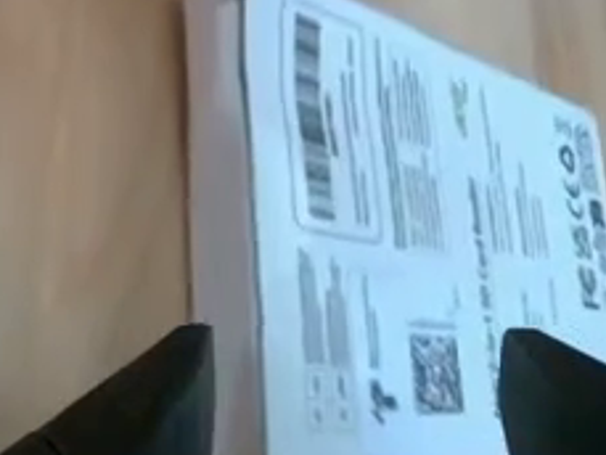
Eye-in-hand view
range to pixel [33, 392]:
0.109 m
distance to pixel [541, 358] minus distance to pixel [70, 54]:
-0.030 m
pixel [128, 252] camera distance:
0.124 m
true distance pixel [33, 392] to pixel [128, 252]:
0.025 m
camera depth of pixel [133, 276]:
0.124 m
